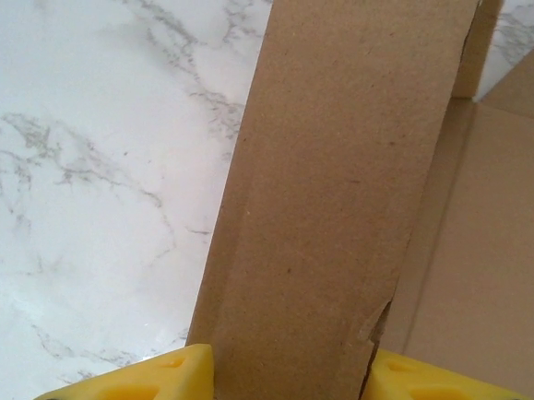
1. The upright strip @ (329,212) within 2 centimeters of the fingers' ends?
No
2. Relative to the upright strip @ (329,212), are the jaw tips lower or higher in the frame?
Lower
